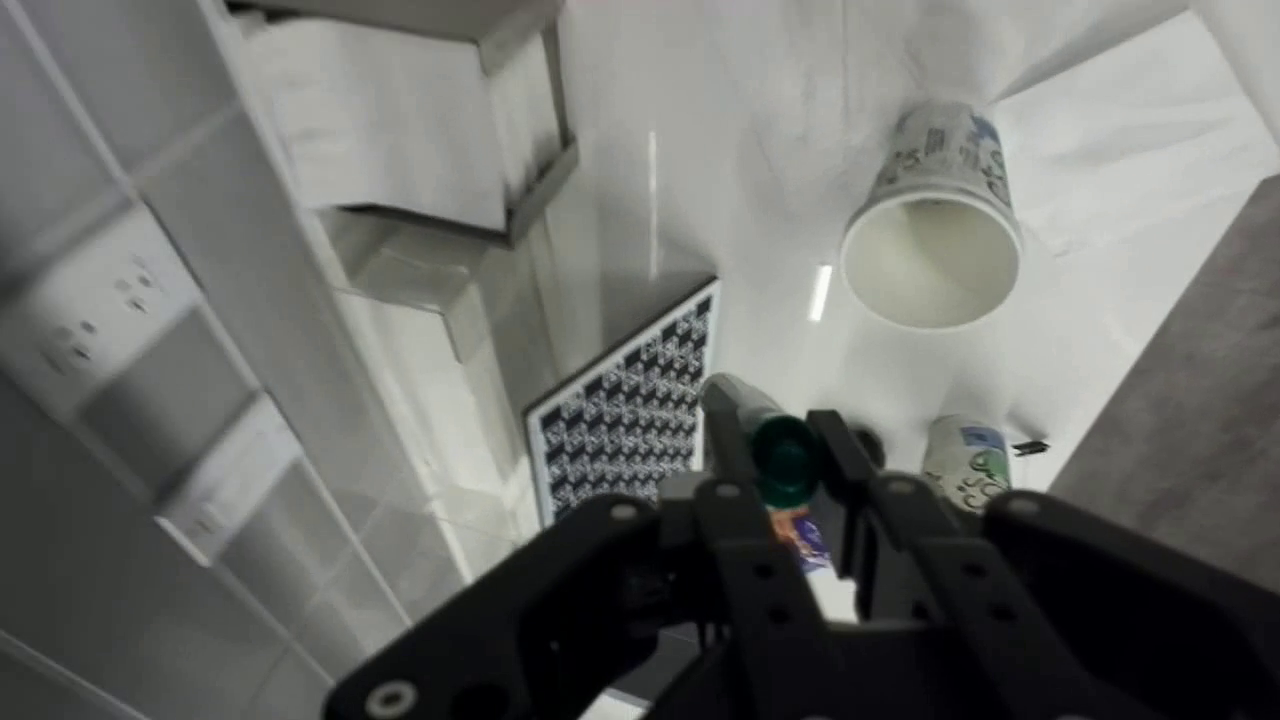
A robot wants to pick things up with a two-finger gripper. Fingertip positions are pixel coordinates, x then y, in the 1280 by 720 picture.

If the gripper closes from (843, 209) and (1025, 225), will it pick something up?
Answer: Yes

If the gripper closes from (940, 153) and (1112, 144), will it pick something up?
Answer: No

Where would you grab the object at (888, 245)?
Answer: [[843, 214], [1026, 223]]

